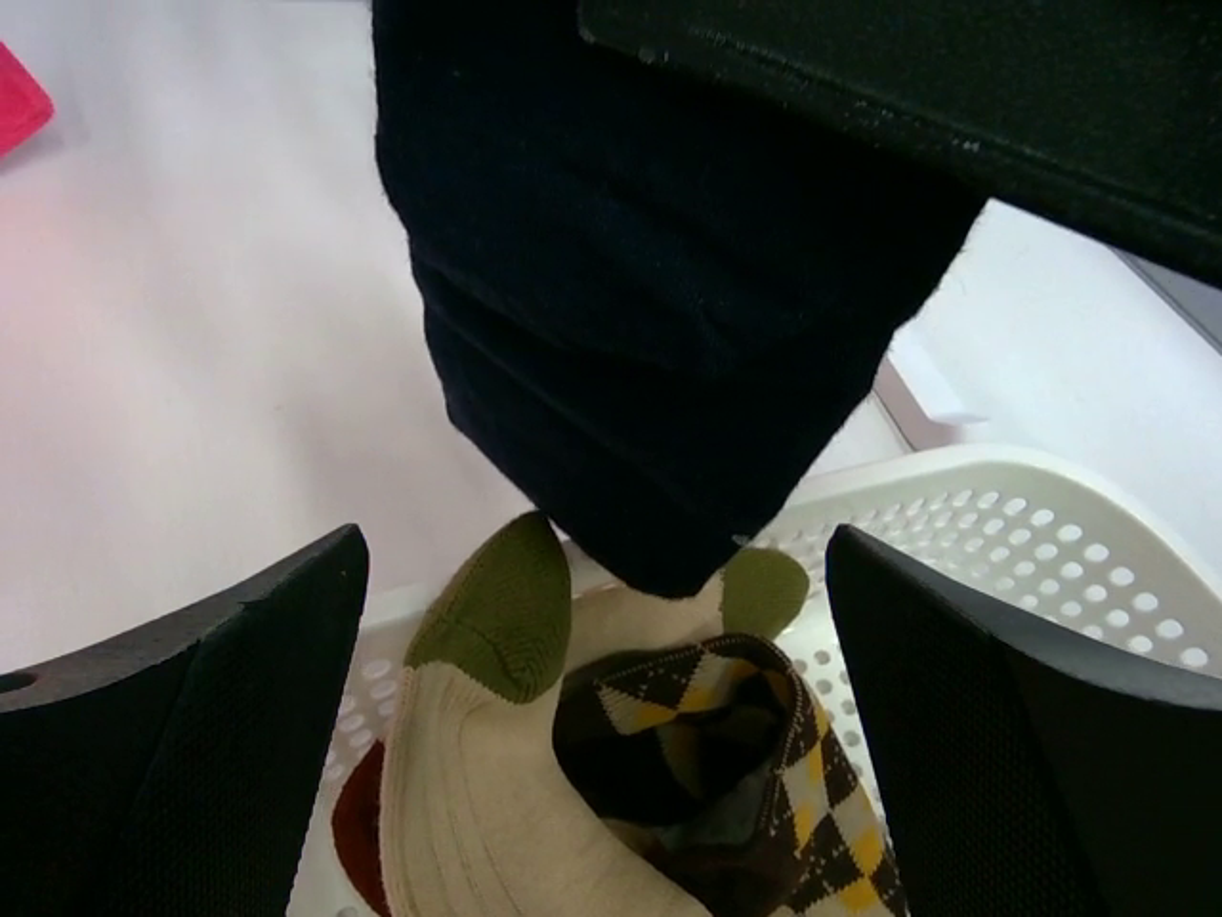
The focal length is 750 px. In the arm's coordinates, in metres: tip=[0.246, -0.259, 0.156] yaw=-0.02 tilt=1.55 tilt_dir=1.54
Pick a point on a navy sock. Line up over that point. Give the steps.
Navy sock: pixel (650, 287)
Going straight down, the gripper lands at: (596, 554)
Gap right in the picture: about -0.008 m (measured in the arm's xy plane; from this camera angle, the point appears right of the landing spot)
Gap up in the picture: about 0.000 m
Picture right, in the arm's axes = (cos(yaw), sin(yaw)) = (cos(-0.02), sin(-0.02)) = (1.000, -0.020)
Picture up, in the arm's axes = (-sin(yaw), cos(yaw)) = (0.020, 1.000)
Move = gap right * picture right + gap up * picture up = -0.008 * (1.000, -0.020) + 0.000 * (0.020, 1.000) = (-0.008, 0.000) m
New position = tip + move = (0.246, -0.259) + (-0.008, 0.000) = (0.238, -0.259) m
Distance to move = sqrt((-0.008)^2 + 0.000^2) = 0.008 m
Lined up already (within 0.02 m)? 0.008 < 0.02, so yes
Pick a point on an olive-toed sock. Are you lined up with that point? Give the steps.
Olive-toed sock: pixel (506, 621)
Going straight down, the gripper lands at: (596, 554)
Gap right in the picture: about -0.013 m
Gap up in the picture: about 0.004 m
Picture right, in the arm's axes = (cos(yaw), sin(yaw)) = (cos(-0.02), sin(-0.02)) = (1.000, -0.020)
Picture up, in the arm's axes = (-sin(yaw), cos(yaw)) = (0.020, 1.000)
Move = gap right * picture right + gap up * picture up = -0.013 * (1.000, -0.020) + 0.004 * (0.020, 1.000) = (-0.013, 0.004) m
New position = tip + move = (0.246, -0.259) + (-0.013, 0.004) = (0.233, -0.255) m
Distance to move = sqrt((-0.013)^2 + 0.004^2) = 0.014 m
Lined up (within 0.02 m)? 0.014 < 0.02, so yes
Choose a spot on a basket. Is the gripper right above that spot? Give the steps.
Basket: pixel (1032, 514)
Going straight down, the gripper lands at: (596, 554)
Gap right in the picture: about 0.188 m
Gap up in the picture: about 0.084 m
Picture right, in the arm's axes = (cos(yaw), sin(yaw)) = (cos(-0.02), sin(-0.02)) = (1.000, -0.020)
Picture up, in the arm's axes = (-sin(yaw), cos(yaw)) = (0.020, 1.000)
Move = gap right * picture right + gap up * picture up = 0.188 * (1.000, -0.020) + 0.084 * (0.020, 1.000) = (0.190, 0.080) m
New position = tip + move = (0.246, -0.259) + (0.190, 0.080) = (0.436, -0.179) m
Distance to move = sqrt(0.190^2 + 0.080^2) = 0.206 m
Lined up (within 0.02 m)? 0.206 >= 0.02, so no
